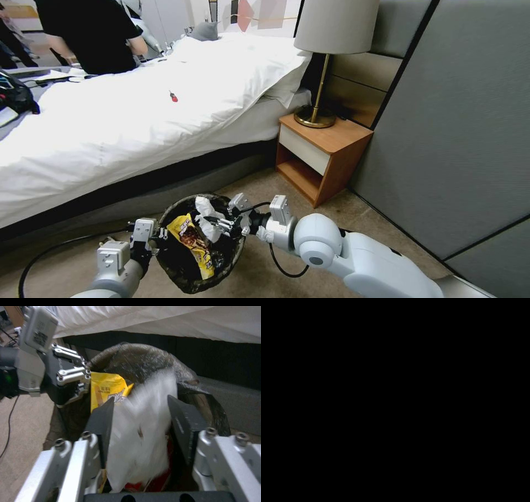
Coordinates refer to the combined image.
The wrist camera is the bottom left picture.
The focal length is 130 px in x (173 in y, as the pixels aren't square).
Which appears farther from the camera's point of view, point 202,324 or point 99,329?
point 99,329

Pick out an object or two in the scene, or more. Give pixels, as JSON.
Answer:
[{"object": "yellow snack wrapper", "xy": [106, 387]}, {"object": "blurred crumpled white tissue", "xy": [144, 428]}]

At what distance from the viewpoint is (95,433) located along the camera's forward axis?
8.8 centimetres

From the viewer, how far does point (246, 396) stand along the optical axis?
0.451m

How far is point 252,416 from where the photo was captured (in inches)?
18.97

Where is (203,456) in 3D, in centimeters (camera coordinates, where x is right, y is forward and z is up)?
(4.5, 8.2, -2.5)

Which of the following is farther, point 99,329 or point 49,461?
point 99,329

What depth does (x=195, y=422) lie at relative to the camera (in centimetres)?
9.1

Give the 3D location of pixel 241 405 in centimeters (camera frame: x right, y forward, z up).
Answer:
(40.3, 48.0, -0.5)

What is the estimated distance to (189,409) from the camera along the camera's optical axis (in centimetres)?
10.2

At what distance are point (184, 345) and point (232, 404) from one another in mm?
247

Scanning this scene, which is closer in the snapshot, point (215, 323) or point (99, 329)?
point (215, 323)

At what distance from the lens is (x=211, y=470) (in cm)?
7.6

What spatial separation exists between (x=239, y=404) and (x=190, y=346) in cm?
23.9

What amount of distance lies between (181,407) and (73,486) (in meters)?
0.085

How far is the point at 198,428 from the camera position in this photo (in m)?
0.086

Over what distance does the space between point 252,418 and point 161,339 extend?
0.413m

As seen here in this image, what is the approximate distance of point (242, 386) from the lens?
0.457 m
